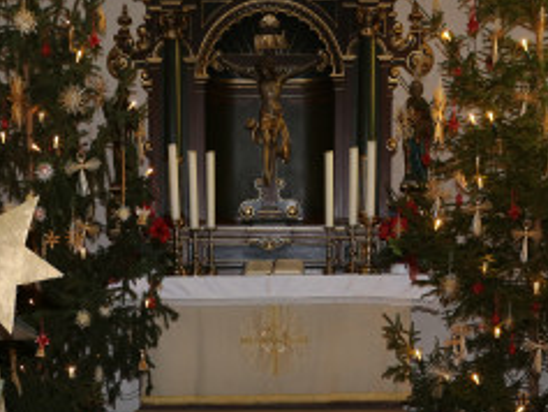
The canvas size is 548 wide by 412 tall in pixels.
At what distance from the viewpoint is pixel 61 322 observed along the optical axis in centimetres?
508

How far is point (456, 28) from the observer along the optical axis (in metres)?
6.88

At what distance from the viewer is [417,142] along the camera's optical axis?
6307 millimetres

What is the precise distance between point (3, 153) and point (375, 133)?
298 centimetres

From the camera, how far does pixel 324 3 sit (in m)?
6.50

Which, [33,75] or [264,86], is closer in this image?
[33,75]

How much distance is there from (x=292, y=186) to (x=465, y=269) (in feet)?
6.94

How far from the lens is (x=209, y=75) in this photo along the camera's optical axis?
6684 mm

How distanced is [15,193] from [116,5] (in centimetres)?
221

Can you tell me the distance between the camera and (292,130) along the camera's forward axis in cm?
692

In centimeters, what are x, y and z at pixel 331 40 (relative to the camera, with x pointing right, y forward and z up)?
(47, 650, 137)

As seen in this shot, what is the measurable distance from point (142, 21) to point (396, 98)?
7.47 ft

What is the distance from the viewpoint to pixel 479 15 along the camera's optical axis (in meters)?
5.38

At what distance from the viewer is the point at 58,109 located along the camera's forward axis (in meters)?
5.06

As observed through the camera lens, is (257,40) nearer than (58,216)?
No

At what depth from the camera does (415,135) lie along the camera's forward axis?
20.8ft

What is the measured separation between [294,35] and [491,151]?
2.34 meters

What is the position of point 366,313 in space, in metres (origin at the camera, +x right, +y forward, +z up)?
(0.64, 5.48, -0.75)

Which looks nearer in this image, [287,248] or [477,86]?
[477,86]

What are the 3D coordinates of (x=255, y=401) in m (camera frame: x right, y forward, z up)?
(-0.13, 5.40, -1.36)

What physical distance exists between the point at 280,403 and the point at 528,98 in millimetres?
2615
